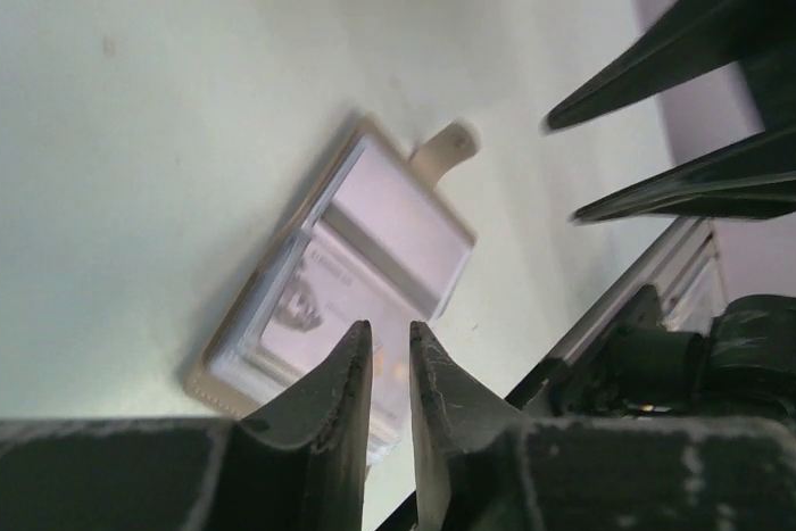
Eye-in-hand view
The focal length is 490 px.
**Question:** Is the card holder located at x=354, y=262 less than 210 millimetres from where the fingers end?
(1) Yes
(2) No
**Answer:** 1

